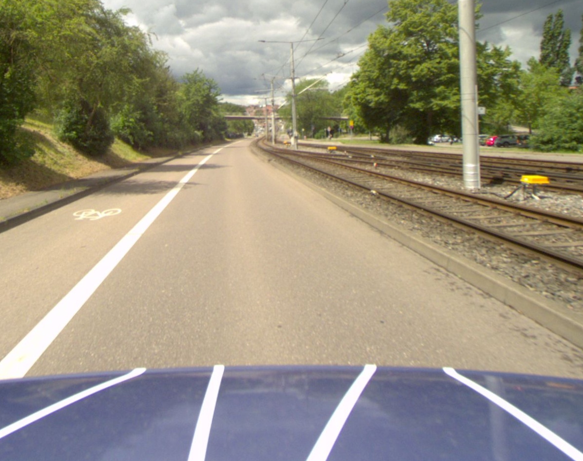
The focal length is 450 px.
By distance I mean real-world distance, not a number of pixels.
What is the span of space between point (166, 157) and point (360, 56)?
2416cm

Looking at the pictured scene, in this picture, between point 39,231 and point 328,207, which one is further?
point 328,207

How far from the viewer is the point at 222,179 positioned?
16930 millimetres

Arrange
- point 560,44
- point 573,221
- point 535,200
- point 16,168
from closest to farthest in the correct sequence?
point 573,221 → point 535,200 → point 16,168 → point 560,44

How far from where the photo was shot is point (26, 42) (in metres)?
9.87

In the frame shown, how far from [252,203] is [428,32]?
34.7 meters

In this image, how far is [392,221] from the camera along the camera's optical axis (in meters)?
8.52

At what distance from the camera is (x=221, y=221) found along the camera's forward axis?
897 centimetres

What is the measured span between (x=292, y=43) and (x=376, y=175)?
31.3 m

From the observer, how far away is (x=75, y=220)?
896cm

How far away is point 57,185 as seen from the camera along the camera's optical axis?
1347 cm

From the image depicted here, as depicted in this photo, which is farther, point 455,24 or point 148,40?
point 455,24

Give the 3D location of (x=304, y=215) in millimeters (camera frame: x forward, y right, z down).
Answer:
(9418, 199, -331)

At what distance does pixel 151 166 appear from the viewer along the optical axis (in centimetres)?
2258

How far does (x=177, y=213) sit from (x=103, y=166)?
1165 centimetres

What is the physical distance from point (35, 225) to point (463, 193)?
1003 cm

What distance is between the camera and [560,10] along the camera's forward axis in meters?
79.5

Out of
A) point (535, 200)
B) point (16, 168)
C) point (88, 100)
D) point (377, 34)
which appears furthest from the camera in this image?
point (377, 34)

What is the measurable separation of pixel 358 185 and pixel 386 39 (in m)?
32.0

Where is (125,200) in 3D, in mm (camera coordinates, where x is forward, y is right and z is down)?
(11755, -4583, -773)

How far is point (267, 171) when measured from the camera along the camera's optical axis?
19988mm

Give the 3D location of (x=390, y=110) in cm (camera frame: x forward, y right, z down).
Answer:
(5401, 1139, -1438)

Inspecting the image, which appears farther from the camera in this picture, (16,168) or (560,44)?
(560,44)
